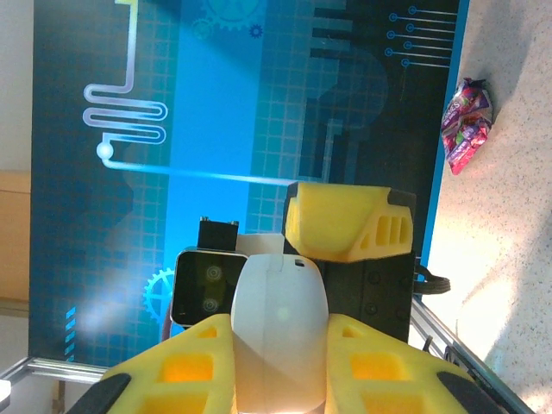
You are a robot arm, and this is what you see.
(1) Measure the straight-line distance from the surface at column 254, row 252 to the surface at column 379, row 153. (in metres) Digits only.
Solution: 0.631
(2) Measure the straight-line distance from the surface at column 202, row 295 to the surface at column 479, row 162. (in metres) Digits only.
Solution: 0.545
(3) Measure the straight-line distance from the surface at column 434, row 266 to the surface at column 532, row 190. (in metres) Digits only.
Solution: 0.294
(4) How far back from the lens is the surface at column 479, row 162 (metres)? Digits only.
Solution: 0.557
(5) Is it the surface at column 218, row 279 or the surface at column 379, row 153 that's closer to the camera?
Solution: surface at column 218, row 279
